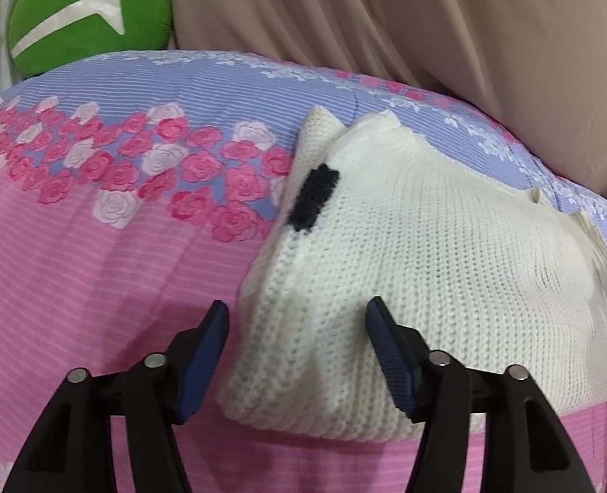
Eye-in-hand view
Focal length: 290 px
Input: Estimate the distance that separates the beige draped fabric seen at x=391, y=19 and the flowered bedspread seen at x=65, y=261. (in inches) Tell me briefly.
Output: Close to 17.7 in.
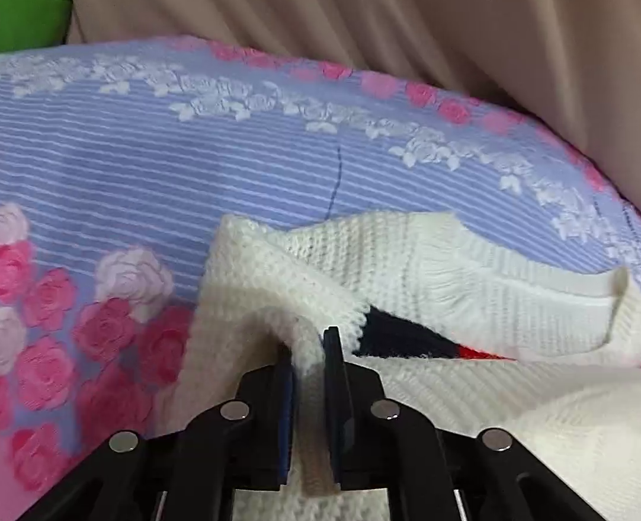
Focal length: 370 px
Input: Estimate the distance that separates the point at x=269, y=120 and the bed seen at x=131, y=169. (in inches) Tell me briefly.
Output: Close to 3.5 in.
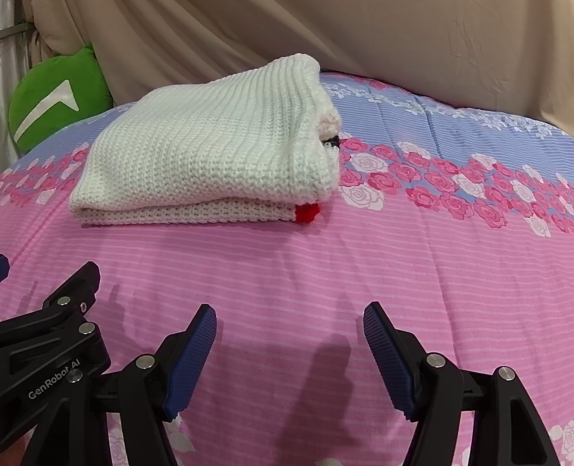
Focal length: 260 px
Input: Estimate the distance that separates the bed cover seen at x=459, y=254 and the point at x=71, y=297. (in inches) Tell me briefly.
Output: Close to 8.8 in.
